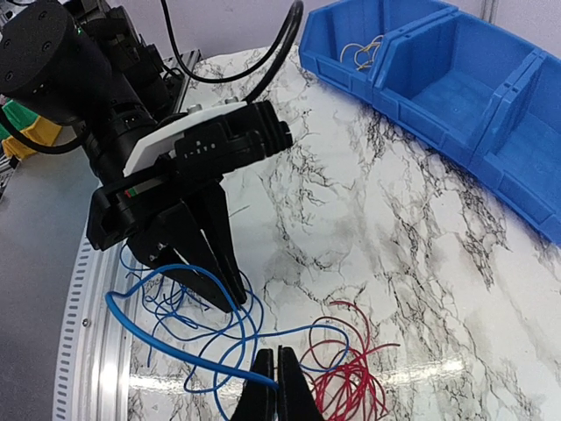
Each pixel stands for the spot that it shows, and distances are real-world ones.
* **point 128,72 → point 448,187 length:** 48.3 centimeters
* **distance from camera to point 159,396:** 25.1 centimeters
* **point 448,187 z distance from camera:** 31.8 centimeters
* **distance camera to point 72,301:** 33.3 centimeters
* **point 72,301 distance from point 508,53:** 72.8 centimeters
